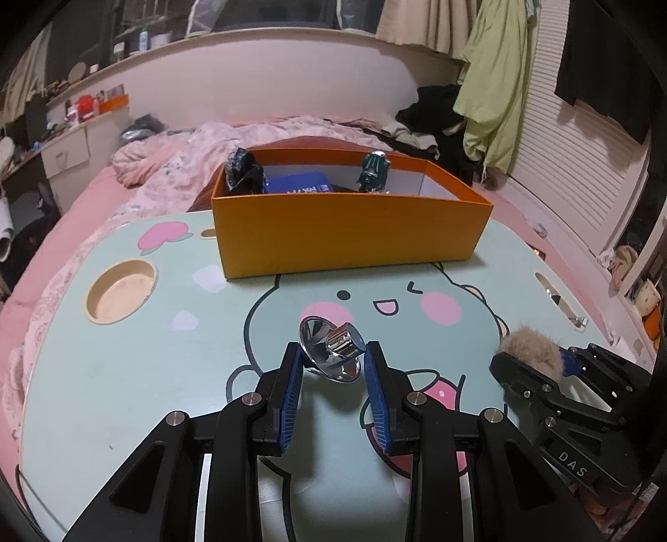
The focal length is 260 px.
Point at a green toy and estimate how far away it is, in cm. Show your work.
Position in the image: (373, 169)
Endpoints: (361, 169), (388, 175)
Size in pixels = √((388 − 361)² + (175 − 169)²) = 28 px
Real size ≈ 2.9 cm
Depth = focal length × real size ÷ size in pixels = 260 × 2.9 ÷ 28 = 26.9 cm
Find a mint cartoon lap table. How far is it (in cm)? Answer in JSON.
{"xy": [167, 375], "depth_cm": 12.5}
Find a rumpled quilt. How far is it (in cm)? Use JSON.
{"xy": [175, 154], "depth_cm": 56.1}
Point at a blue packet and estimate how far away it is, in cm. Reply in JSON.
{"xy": [298, 184], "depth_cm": 21.8}
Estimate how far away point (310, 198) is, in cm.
15.2
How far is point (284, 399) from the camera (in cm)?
7.8
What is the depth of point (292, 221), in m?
0.162
